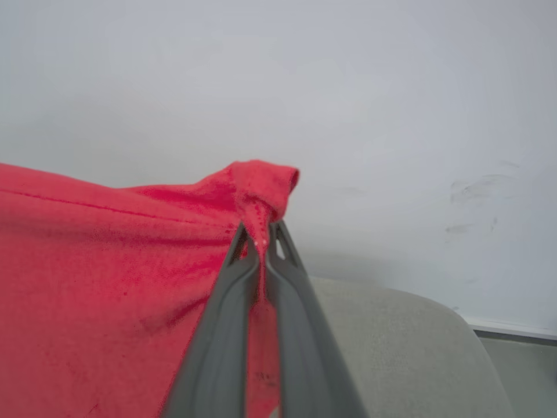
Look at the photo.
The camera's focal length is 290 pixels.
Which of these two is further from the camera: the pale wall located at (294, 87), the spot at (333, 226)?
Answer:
The spot at (333, 226) is further away.
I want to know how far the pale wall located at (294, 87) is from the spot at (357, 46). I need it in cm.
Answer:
About 9.0 centimetres apart.
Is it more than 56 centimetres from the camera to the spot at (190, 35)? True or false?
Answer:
false
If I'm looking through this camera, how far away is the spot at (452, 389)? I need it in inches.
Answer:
Somewhere near 13.5 inches.
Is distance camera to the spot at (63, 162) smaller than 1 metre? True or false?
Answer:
true
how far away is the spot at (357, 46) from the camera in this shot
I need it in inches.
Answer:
About 13.9 inches.
